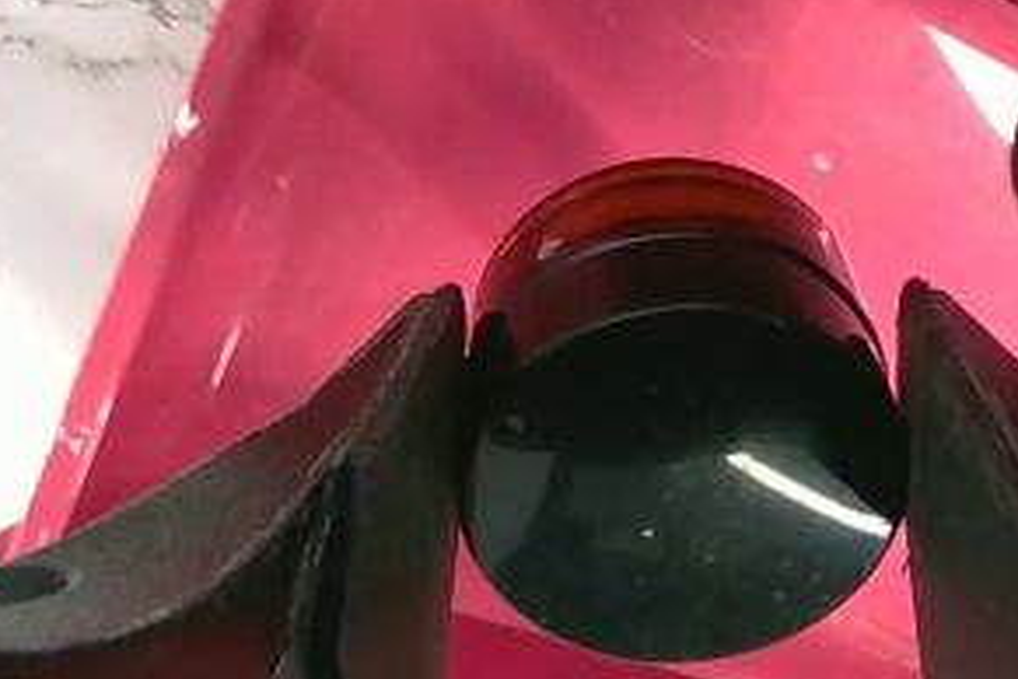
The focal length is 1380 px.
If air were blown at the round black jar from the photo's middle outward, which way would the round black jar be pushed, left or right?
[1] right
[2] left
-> [1]
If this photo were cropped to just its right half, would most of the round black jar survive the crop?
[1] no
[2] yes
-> [2]
